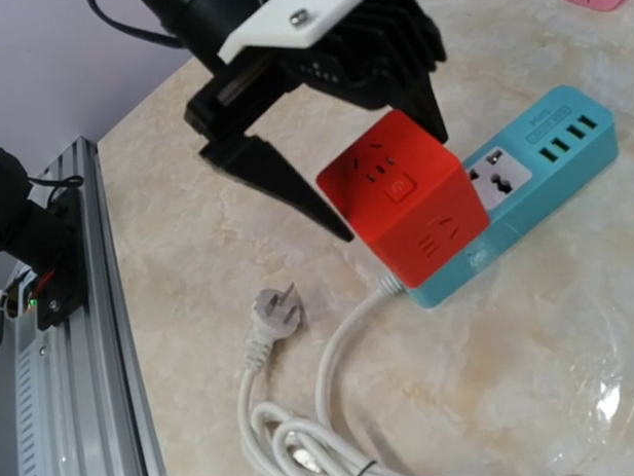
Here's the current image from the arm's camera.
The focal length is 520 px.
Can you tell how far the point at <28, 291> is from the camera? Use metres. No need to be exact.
0.57 metres
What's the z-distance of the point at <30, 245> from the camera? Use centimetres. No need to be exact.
51 centimetres
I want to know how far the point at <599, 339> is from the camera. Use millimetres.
248 millimetres
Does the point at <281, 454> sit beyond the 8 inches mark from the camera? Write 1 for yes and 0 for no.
1
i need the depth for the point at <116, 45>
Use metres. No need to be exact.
0.65 metres
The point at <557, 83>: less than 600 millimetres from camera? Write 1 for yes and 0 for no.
1
